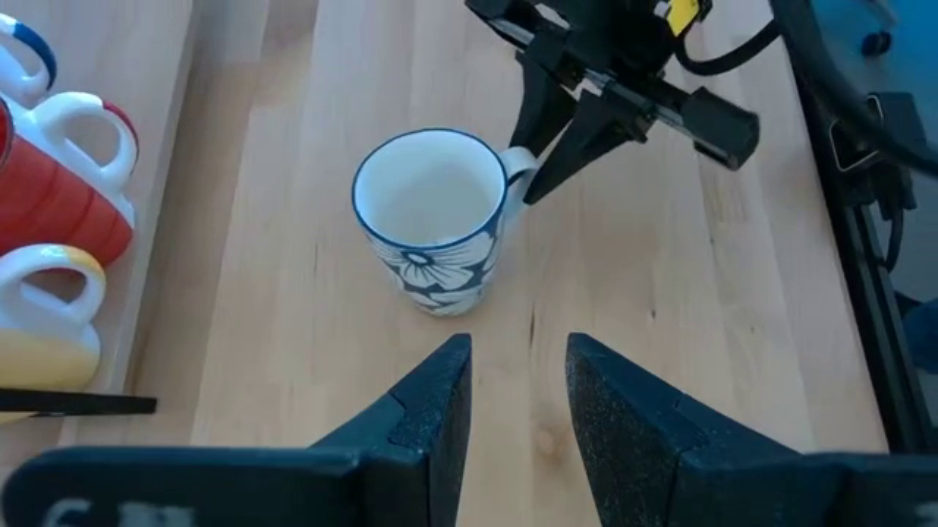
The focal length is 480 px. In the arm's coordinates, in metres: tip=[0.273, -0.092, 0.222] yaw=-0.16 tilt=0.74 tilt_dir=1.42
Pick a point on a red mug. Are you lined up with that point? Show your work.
Red mug: at (66, 207)
Where the gripper would land if it went straight down: (492, 424)
Error right in the picture ≈ -0.238 m
Error up in the picture ≈ 0.107 m
Picture right, in the arm's axes = (cos(yaw), sin(yaw)) = (cos(-0.16), sin(-0.16)) = (0.987, -0.159)
Picture up, in the arm's axes = (-sin(yaw), cos(yaw)) = (0.159, 0.987)
Move = error right * picture right + error up * picture up = -0.238 * (0.987, -0.159) + 0.107 * (0.159, 0.987) = (-0.218, 0.143) m
Target = tip + move = (0.273, -0.092) + (-0.218, 0.143) = (0.055, 0.051) m
Distance to move = sqrt((-0.218)^2 + 0.143^2) = 0.261 m
Lined up (within 0.02 m)? 0.261 >= 0.02, so no
